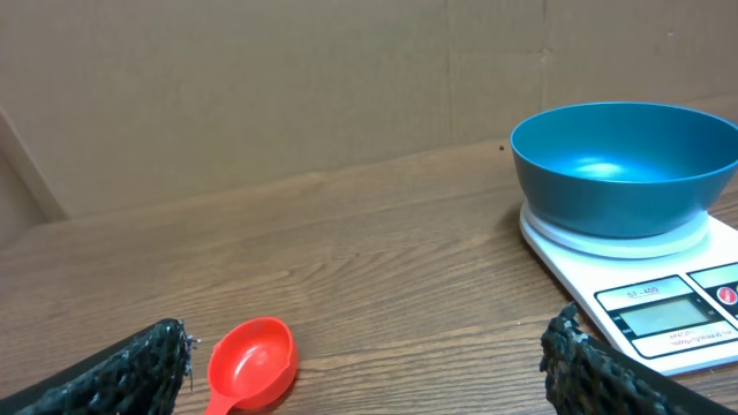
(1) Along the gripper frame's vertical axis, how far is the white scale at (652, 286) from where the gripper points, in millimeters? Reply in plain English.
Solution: The gripper's vertical error to the white scale at (652, 286), expressed in its own frame, is 101 millimeters down.
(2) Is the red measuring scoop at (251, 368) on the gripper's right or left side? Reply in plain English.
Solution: In this image, the red measuring scoop at (251, 368) sits on the gripper's left.
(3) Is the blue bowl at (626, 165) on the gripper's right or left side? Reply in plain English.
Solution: In this image, the blue bowl at (626, 165) sits on the gripper's right.
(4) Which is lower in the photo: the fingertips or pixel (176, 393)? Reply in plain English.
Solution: Pixel (176, 393) is lower in the photo.
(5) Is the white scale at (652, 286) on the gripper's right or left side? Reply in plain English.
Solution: In this image, the white scale at (652, 286) sits on the gripper's right.
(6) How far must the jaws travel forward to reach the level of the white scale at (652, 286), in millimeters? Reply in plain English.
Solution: To be level with the white scale at (652, 286), the gripper must still advance 151 millimeters.
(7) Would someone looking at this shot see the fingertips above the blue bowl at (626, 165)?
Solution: No.
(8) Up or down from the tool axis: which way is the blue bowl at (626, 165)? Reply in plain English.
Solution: To aim directly at the blue bowl at (626, 165), the end effector must shift, in its own frame, down.
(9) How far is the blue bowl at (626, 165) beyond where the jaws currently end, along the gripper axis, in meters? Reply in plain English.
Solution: The fingertips would come level with the blue bowl at (626, 165) after a forward move of 0.284 meters.
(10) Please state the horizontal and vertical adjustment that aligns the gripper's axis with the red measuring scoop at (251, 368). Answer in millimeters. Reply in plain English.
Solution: Aligning the claw with the red measuring scoop at (251, 368) in gripper coordinates takes 90 millimeters to the left and 162 millimeters down.
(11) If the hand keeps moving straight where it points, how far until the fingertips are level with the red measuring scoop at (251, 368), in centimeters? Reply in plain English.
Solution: To be level with the red measuring scoop at (251, 368), the gripper must still advance 12.9 centimeters.
